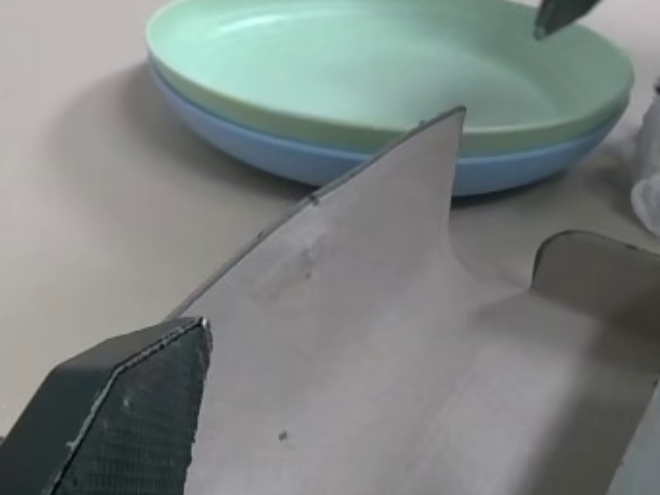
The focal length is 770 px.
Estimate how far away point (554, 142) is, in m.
0.258
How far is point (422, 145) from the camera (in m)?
0.191
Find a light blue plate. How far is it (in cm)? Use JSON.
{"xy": [312, 165], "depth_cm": 24.5}
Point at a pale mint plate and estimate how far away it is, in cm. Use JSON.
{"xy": [316, 60], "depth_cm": 34.8}
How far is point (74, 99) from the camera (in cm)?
31.8
